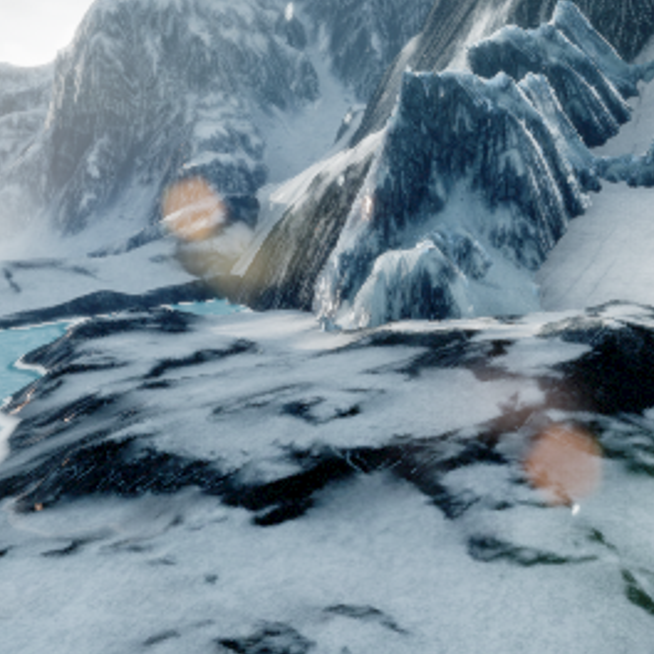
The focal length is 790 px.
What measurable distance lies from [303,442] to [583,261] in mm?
14120

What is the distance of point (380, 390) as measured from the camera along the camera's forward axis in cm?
1126

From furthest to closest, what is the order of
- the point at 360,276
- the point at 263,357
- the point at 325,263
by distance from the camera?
the point at 325,263, the point at 360,276, the point at 263,357

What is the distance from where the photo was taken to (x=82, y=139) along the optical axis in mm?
65291

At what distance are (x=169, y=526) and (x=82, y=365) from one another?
33.8 feet

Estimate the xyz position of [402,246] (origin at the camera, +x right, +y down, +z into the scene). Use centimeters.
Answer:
(224, -236, 2314)

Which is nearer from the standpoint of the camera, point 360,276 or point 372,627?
point 372,627

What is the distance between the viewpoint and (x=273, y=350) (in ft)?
64.7

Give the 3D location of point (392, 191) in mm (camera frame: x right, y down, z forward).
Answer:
(2041, -4133, 24174)

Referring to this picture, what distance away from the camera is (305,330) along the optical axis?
869 inches

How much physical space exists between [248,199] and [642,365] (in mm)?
39366

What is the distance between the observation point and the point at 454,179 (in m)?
24.1

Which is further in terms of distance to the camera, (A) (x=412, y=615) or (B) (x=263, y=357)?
(B) (x=263, y=357)

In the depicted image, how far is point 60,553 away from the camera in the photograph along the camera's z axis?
7939 millimetres

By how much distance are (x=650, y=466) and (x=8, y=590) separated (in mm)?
6381

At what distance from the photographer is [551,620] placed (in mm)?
5813

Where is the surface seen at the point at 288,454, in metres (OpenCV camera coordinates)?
(-0.43, 1.48, 9.23)

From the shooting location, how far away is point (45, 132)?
68.4 metres

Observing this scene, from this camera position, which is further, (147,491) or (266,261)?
(266,261)

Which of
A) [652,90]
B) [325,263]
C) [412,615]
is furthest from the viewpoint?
[652,90]

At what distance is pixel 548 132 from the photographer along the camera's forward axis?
81.6ft

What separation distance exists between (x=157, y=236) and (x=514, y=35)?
87.4ft

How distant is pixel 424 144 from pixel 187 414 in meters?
16.0
